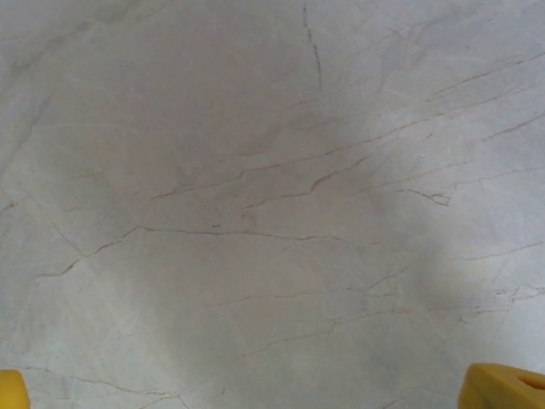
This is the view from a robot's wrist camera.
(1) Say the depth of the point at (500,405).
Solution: 3.2 inches.
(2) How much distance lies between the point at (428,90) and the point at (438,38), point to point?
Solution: 0.9 inches.
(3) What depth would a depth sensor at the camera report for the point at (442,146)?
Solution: 7.7 inches.
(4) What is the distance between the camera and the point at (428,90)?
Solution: 7.9 inches.
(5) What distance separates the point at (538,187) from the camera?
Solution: 7.4 inches.
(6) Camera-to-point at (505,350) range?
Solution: 7.1 inches.
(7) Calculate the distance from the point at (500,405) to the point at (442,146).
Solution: 5.3 inches.
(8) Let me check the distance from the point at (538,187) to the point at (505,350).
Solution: 2.7 inches.
